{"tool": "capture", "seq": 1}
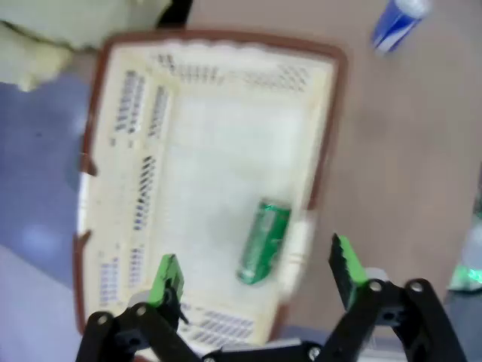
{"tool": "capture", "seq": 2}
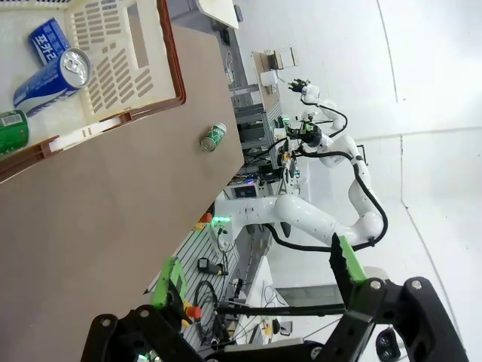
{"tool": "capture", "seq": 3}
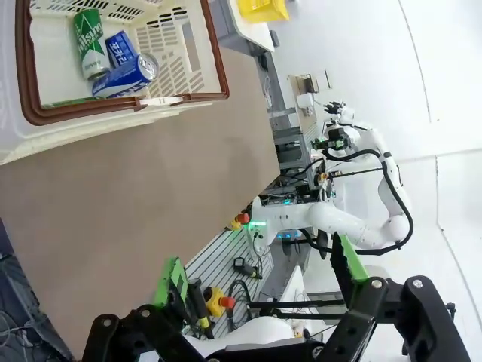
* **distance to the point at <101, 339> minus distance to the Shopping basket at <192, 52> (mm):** -409
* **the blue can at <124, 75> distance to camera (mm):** 396
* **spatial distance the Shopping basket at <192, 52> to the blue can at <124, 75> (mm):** 156
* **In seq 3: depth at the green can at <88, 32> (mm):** 376
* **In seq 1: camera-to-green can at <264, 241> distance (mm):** 395
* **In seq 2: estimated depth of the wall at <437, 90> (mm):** 3550
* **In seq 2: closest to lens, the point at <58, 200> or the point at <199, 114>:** point at <58, 200>
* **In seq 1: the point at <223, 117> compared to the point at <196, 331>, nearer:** point at <196, 331>
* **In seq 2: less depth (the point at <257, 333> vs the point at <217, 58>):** point at <217, 58>
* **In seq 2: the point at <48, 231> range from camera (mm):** 331
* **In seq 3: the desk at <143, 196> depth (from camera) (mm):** 540
